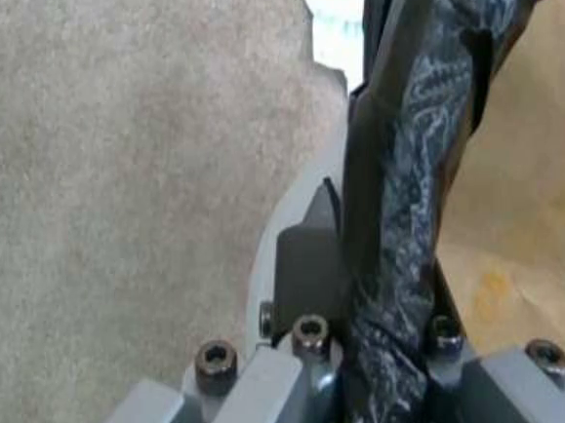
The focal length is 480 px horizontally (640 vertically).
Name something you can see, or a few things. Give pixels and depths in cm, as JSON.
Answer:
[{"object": "black bag", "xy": [411, 161], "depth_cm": 8.7}]

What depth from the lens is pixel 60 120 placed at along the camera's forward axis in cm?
31.7

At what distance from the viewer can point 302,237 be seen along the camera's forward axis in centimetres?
11.7

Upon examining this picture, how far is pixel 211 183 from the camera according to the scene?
38.0 centimetres

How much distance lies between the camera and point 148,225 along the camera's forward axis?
350mm

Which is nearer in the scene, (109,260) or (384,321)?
(384,321)

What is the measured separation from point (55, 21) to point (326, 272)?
27.9cm

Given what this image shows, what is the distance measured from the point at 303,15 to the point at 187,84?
12.6cm

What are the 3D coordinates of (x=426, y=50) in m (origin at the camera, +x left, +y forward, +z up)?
(-0.027, 0.088, 0.023)

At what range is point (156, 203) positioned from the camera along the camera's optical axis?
13.95 inches

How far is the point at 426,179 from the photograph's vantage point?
0.087m

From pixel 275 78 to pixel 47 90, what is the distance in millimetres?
180

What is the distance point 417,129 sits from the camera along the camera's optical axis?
8.8 centimetres

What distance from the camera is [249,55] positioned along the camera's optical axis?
40.0 centimetres

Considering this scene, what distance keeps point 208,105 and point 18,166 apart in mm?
138

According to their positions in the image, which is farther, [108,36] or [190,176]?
[190,176]

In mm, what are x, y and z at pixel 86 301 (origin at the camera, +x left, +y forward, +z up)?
(132, 325, -46)
